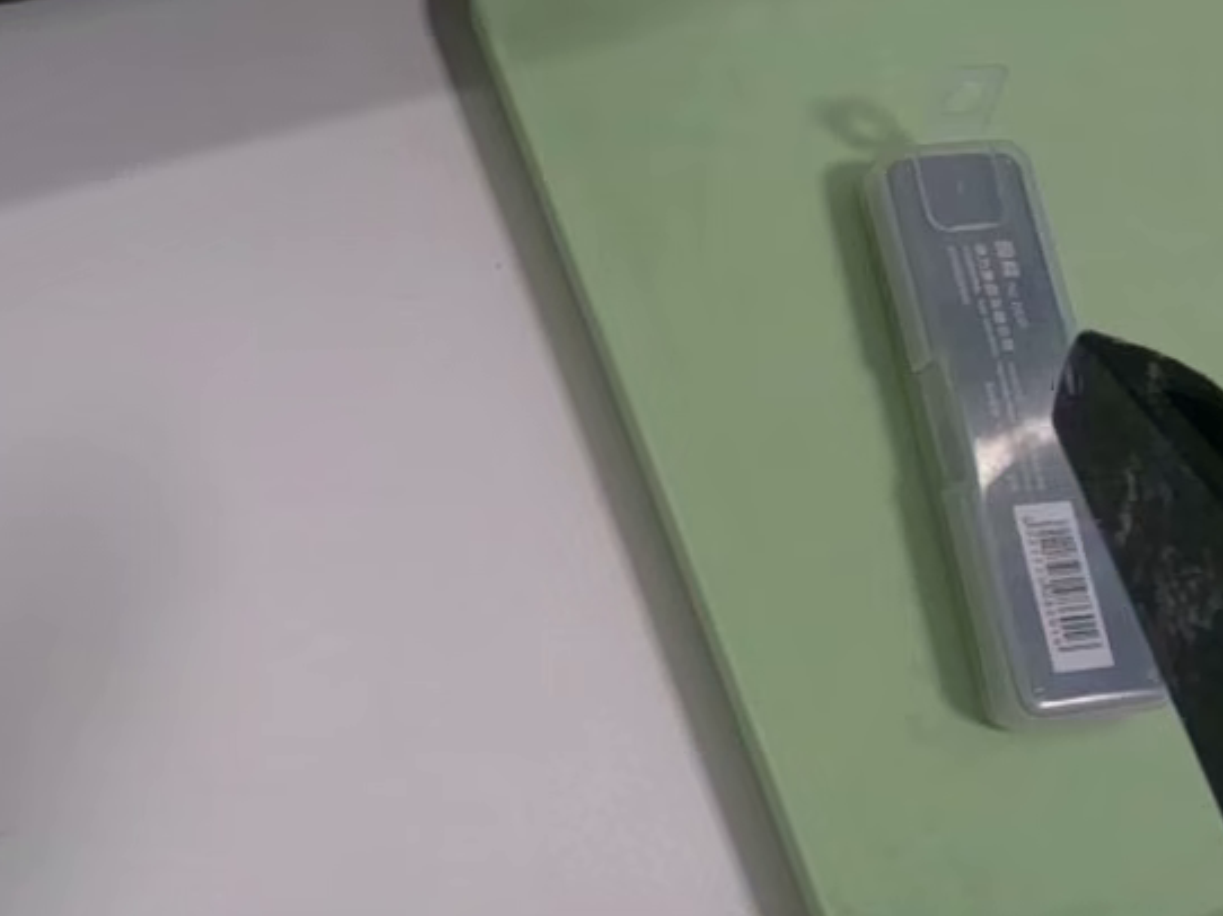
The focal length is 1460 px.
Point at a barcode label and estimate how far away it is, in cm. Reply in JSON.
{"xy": [1061, 580], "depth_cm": 29.0}
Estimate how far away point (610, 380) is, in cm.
30.7
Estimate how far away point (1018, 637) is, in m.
0.285
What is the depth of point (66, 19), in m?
0.331
